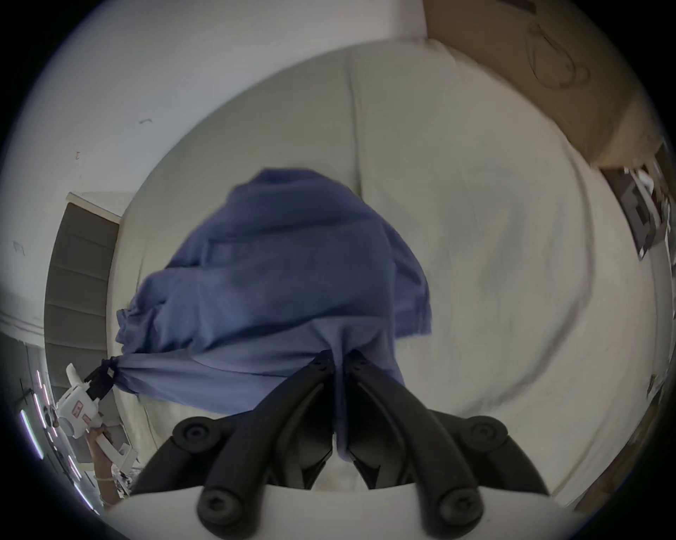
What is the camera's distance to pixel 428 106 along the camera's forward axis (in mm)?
173

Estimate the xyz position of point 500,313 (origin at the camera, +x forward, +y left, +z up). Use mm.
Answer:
(114, -121, -32)

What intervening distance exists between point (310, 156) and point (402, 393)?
0.227 m

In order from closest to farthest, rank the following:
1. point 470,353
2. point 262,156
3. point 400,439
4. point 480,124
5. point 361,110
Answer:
point 400,439, point 470,353, point 480,124, point 361,110, point 262,156

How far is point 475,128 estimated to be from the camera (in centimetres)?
15.0

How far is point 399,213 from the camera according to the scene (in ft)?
0.508

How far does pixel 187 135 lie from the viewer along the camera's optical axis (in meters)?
0.397

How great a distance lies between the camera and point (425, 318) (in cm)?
13.2

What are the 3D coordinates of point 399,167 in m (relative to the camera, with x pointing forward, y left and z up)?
(0.165, -0.057, 0.096)

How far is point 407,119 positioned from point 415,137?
0.115 ft

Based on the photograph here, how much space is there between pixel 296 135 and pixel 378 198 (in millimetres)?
154

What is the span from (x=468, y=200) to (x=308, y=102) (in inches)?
10.73

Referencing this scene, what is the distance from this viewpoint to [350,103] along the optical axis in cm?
20.8

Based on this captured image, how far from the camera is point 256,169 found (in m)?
0.222

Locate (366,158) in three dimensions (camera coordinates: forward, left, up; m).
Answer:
(0.177, -0.028, 0.111)

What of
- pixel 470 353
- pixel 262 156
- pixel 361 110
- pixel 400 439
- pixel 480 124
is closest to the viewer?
pixel 400 439

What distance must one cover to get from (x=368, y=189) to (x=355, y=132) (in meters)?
0.087

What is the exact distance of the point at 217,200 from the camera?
0.235m

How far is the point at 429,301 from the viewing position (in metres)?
0.134

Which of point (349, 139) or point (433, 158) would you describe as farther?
point (349, 139)

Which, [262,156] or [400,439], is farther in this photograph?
[262,156]

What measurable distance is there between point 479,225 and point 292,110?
0.303m

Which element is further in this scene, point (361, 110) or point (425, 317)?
point (361, 110)
